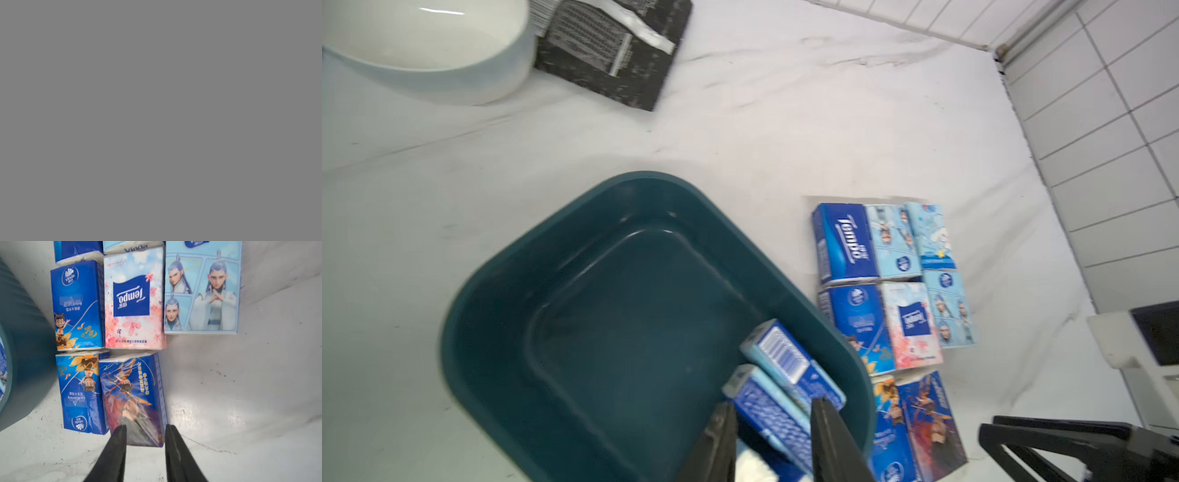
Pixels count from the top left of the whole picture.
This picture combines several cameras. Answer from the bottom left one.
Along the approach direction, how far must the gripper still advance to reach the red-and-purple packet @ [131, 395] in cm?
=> 3.4 cm.
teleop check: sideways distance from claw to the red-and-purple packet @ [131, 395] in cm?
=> Left by 1.2 cm.
